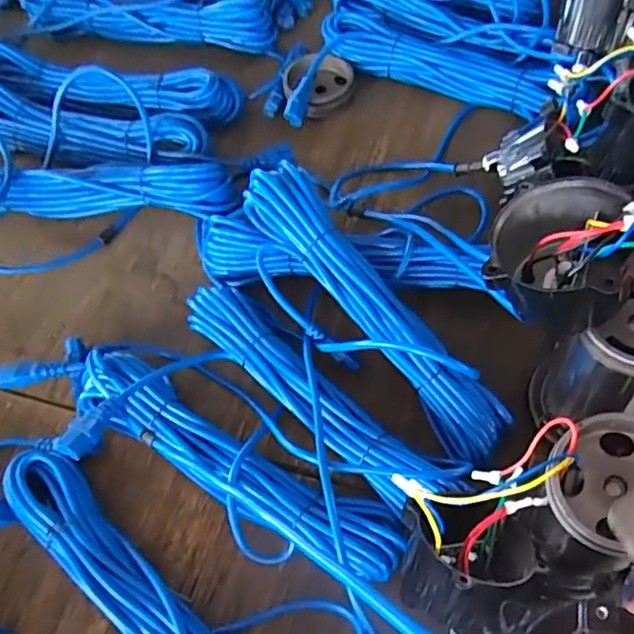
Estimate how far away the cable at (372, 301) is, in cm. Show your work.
Opposite edges: (254, 169), (493, 451)
True size ≈ 34.6 cm
Size in pixels = sqrt((493 - 254)^2 + (451 - 169)^2) = 370 px
Focal length ≈ 610 px
Distance = focal length * true size / size in pixels = 610 * 34.6 / 370 = 57.0 cm
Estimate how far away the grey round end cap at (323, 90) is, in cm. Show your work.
Opposite edges: (281, 85), (353, 85)
True size ≈ 9.1 cm
Size in pixels = 353 - 281 = 72 px
Distance = focal length * true size / size in pixels = 610 * 9.1 / 72 = 77.1 cm
